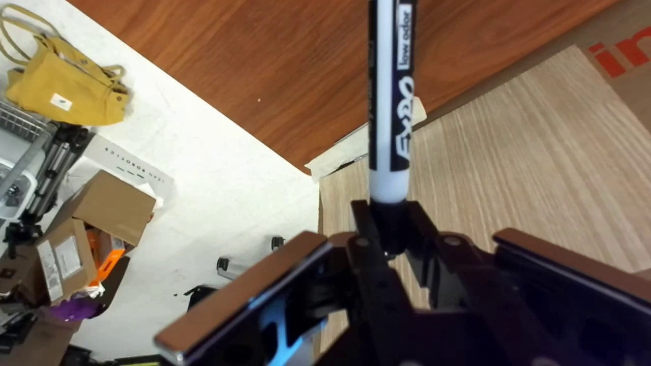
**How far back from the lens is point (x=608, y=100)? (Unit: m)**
0.210 metres

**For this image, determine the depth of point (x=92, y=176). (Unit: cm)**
130.3 centimetres

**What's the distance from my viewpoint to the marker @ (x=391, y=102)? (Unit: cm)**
14.2 centimetres

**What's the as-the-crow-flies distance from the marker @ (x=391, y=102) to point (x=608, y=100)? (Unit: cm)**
15.1 centimetres

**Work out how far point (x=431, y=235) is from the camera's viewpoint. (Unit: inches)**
5.3 inches

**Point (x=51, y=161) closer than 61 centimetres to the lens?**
no

